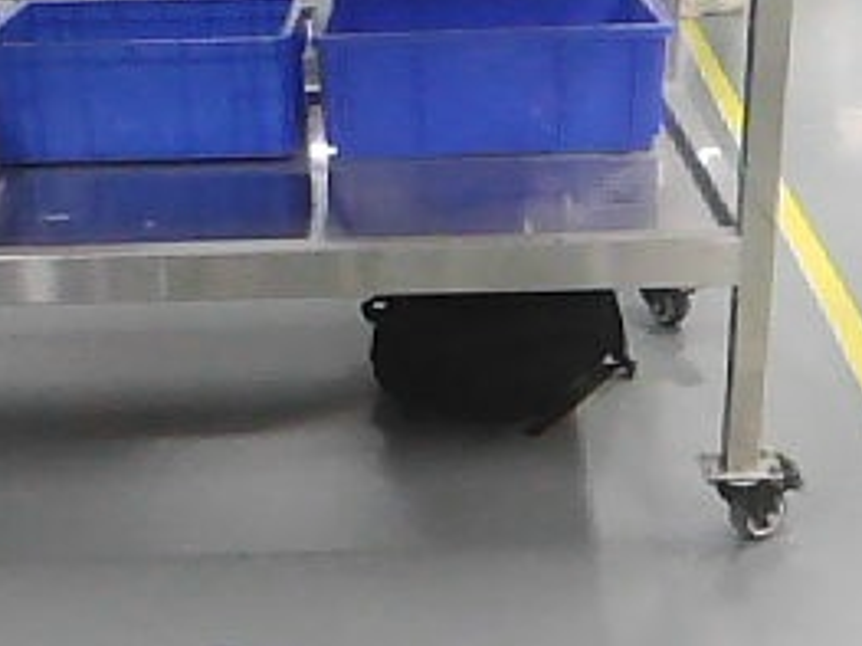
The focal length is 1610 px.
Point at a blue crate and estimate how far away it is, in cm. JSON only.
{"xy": [450, 67], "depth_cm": 202.7}
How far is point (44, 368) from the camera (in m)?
2.397
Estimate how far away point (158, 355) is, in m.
2.429
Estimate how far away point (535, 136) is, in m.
2.064
